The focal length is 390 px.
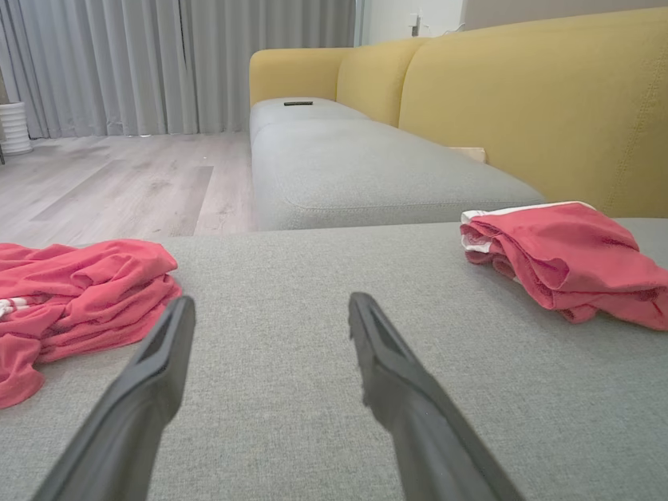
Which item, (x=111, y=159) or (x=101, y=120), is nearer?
(x=111, y=159)

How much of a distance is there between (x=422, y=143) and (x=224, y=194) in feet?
3.429

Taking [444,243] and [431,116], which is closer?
[444,243]

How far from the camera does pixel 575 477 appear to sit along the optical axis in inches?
8.90

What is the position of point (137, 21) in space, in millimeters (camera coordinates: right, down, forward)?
(-1677, -1990, 3186)

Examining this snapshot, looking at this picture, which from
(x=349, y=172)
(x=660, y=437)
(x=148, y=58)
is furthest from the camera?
(x=148, y=58)

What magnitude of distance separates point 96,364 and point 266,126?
5.124 ft

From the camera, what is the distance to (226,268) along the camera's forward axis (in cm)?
40.3

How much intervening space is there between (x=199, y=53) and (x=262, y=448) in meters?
3.893

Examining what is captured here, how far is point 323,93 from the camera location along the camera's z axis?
2895 millimetres

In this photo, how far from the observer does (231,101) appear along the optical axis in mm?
3646

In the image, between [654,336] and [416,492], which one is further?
[654,336]

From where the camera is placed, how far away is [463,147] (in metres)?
1.239

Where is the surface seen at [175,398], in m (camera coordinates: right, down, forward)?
(-0.034, 0.032, 0.078)

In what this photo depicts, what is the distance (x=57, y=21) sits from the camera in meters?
3.040

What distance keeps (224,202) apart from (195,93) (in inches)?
89.17

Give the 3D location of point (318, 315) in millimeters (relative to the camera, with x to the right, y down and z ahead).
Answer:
(-13, 55, 330)

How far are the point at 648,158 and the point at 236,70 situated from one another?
11.401ft

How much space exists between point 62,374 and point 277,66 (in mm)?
2929

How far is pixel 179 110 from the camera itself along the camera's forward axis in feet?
11.669

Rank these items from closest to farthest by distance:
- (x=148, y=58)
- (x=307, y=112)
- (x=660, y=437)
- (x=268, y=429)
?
(x=268, y=429)
(x=660, y=437)
(x=307, y=112)
(x=148, y=58)

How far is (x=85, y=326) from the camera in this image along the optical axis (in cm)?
26.3

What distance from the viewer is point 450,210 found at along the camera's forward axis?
793 millimetres
